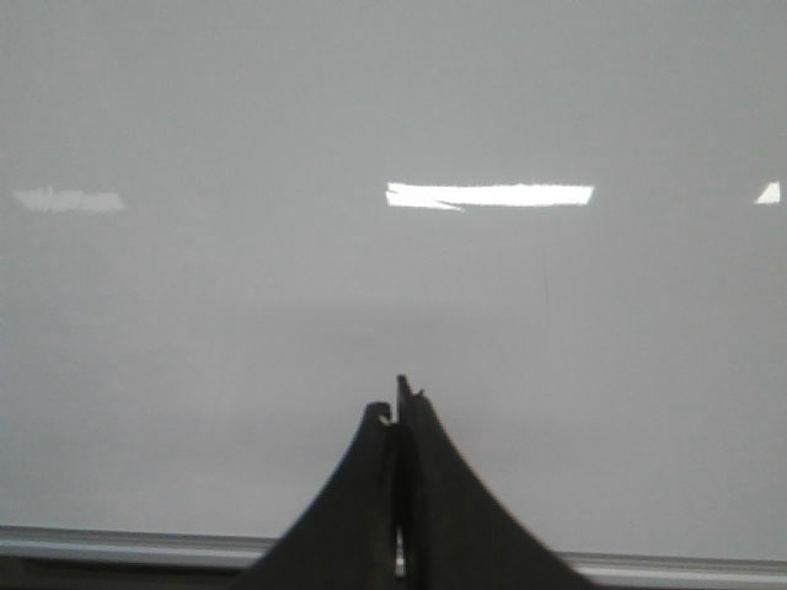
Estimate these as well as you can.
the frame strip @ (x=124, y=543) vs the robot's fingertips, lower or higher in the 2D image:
lower
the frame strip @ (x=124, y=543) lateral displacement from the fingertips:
16.7 cm to the left
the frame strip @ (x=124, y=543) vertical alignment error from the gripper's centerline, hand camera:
21.2 cm down
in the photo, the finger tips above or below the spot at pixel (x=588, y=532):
above
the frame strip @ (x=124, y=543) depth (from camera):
37.5 cm
